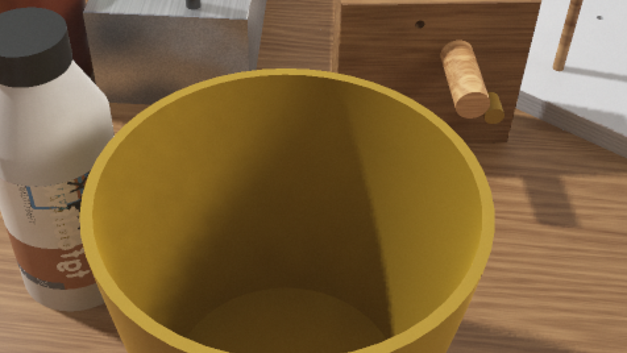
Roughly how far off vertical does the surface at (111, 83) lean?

roughly 0 degrees

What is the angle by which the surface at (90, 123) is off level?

roughly 65 degrees

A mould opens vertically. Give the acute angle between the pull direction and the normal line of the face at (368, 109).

roughly 85 degrees

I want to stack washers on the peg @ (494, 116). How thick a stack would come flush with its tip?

roughly 13 mm

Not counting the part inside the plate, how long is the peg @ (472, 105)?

roughly 39 mm

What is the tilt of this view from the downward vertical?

roughly 45 degrees

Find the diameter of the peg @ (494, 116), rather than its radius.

roughly 10 mm

